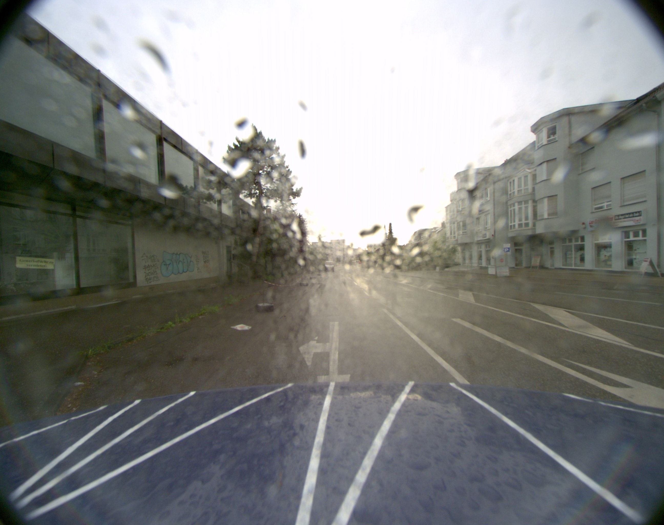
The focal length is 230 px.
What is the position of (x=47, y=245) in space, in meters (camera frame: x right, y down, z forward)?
(-8.44, -0.58, 6.88)

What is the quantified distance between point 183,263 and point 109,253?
3044 mm

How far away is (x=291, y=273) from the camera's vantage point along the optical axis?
30.4 meters

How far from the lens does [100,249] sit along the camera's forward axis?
1000cm

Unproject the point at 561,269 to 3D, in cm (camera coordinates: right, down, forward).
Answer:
(1880, 34, 1922)

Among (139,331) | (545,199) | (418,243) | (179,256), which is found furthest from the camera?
(418,243)

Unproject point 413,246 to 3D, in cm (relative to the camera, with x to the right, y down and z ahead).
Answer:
(2734, -623, 7965)

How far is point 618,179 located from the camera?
47.3 feet

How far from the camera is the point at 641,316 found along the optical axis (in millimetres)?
5950

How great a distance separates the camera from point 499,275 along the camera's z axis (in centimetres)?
1745

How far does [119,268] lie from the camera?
10.8 m

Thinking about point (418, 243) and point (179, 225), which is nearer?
point (179, 225)

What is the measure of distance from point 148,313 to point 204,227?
7059 mm

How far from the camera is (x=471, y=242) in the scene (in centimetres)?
2975

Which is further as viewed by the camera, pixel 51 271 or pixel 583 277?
pixel 583 277

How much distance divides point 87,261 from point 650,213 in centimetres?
2760

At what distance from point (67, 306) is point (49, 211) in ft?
10.1

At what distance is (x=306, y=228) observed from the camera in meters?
29.3

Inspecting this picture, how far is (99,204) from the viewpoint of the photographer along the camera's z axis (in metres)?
7.37

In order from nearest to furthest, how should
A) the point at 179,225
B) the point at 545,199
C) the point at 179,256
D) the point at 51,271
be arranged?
the point at 51,271 → the point at 179,225 → the point at 179,256 → the point at 545,199

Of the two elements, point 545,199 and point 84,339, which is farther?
point 545,199

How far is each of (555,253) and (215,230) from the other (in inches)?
1054

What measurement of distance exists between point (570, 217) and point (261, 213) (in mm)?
23703
